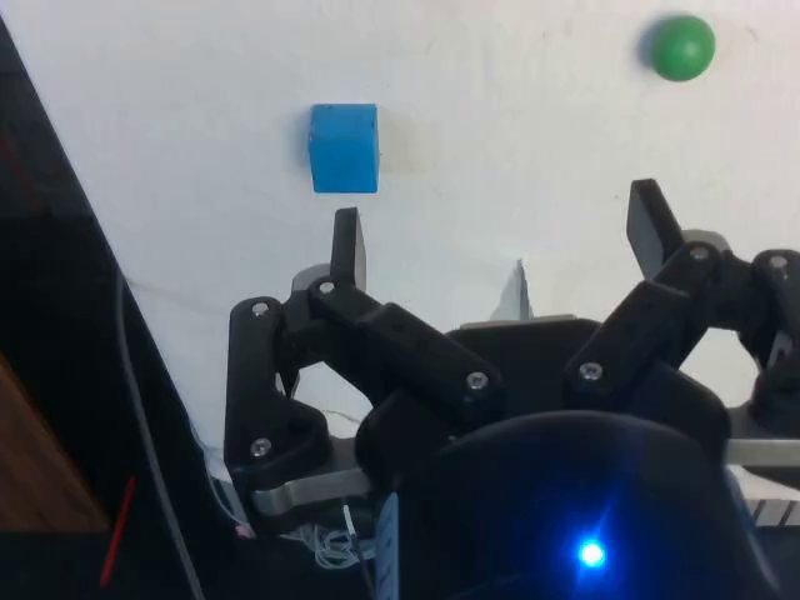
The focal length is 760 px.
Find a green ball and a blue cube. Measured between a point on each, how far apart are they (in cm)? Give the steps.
Green ball: pixel (680, 48), depth ≈ 51.9 cm
Blue cube: pixel (343, 148), depth ≈ 55.7 cm
Difference in the image plane ≈ 23.9 cm
Depth difference = 55.7 − 51.9 = 3.8 cm
Total distance = √(difference in the image plane² + depth difference²) = √(23.9² + 3.8²) = 24.2 cm
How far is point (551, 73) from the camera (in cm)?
57.1
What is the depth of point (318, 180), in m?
0.578
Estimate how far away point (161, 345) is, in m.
0.805
